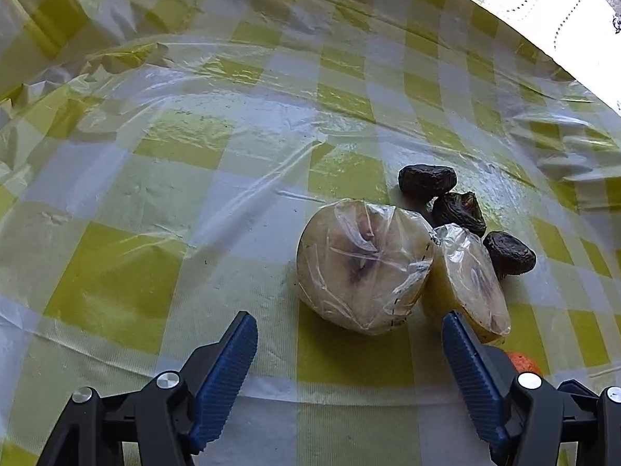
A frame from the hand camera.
A person facing the same way as the camera: which side of the small orange near (524, 363) is the cut fruit near (365, 258) on for them, left or right?
Answer: left
Split the photo with one vertical cut so the cut fruit near (365, 258) and the small orange near (524, 363) land in different parts: is the cut fruit near (365, 258) in the right or left part?
Answer: left
Treating the picture as a map oriented with north at the top, which is further south: the cut fruit near (365, 258) or the small orange near (524, 363)?
Answer: the small orange
